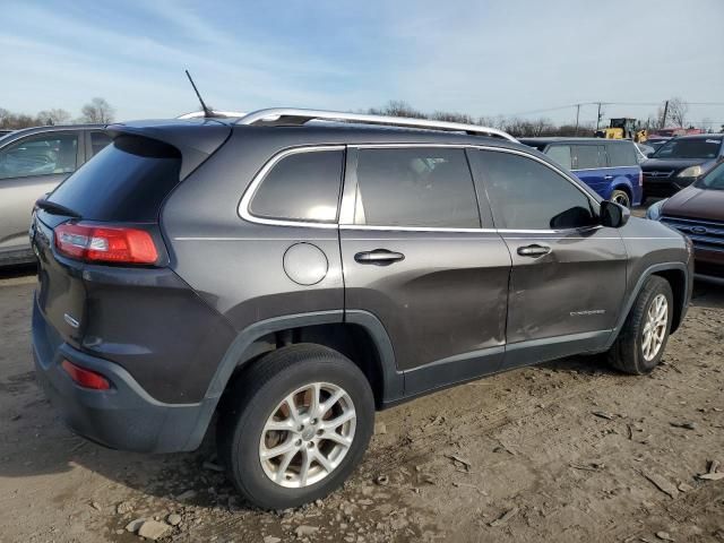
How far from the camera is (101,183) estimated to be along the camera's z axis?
2.57 metres

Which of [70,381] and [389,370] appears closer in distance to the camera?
[70,381]

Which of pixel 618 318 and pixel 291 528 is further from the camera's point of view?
pixel 618 318

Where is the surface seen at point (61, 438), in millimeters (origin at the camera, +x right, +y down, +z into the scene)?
(-1713, 952, 3238)

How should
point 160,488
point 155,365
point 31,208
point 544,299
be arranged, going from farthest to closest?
point 31,208
point 544,299
point 160,488
point 155,365

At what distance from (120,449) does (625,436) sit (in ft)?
9.10

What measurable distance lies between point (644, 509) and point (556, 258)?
1.41m

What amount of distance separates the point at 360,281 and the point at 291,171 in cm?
59

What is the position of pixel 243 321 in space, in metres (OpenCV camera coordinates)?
(-0.49, 0.21, 2.37)

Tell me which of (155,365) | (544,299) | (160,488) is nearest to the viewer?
(155,365)

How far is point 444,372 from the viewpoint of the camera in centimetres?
308

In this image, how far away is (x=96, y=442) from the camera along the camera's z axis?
2.35 metres

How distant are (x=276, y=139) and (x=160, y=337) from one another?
3.31 ft

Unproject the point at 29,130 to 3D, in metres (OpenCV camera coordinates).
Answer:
(-3.88, -1.65, 6.64)

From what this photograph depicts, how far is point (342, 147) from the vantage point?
2756 millimetres

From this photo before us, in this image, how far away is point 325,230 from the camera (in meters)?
2.60

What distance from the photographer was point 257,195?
249 cm

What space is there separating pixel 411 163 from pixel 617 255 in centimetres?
169

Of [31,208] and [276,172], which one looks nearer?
[276,172]

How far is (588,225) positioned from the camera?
12.2ft

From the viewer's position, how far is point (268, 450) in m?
2.55

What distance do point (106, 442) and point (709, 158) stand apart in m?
14.3

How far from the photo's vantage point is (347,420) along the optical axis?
2730 mm
